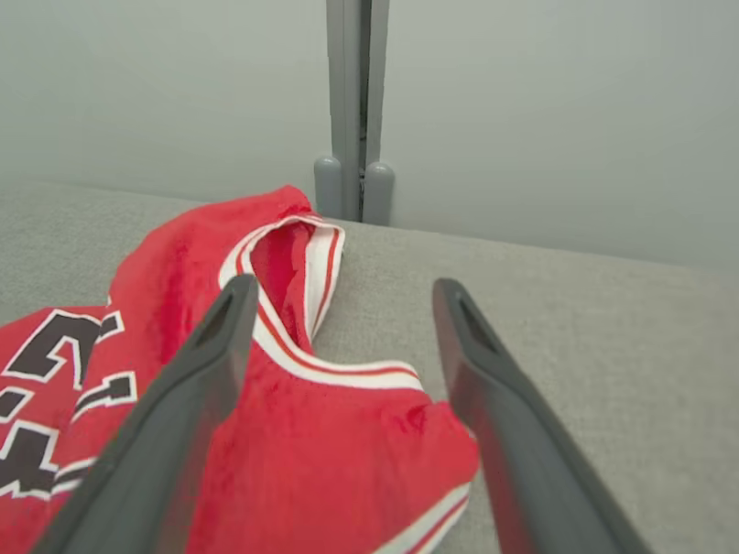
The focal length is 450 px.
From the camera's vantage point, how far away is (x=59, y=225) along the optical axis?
32.9 centimetres

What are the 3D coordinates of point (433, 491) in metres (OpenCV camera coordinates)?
(0.026, 0.088, 0.186)

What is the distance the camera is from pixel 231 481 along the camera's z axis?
0.18 metres

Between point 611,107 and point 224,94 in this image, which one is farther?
point 224,94

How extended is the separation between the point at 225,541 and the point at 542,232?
22.09 inches

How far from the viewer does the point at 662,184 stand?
1.763ft

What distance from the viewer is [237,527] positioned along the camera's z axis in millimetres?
170

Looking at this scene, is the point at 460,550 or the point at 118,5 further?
the point at 118,5

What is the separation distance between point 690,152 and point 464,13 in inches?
11.73

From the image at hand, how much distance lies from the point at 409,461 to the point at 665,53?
0.48m

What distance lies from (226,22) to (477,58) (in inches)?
11.19

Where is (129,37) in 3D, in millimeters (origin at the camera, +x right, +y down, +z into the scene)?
(-294, -295, 521)

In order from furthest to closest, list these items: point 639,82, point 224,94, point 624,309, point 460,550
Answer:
1. point 224,94
2. point 639,82
3. point 624,309
4. point 460,550

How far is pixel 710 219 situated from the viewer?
21.88 inches

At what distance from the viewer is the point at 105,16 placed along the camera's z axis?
1.663 ft

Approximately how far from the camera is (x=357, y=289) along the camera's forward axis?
29.2 cm

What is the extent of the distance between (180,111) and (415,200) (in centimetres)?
34.1

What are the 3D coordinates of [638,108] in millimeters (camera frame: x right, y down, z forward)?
(288, -181, 480)

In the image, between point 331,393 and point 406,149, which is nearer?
point 331,393

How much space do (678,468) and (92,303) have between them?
332 millimetres

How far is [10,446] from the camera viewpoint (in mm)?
185

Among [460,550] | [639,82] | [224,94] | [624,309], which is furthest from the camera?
[224,94]

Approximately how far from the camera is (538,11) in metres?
0.43
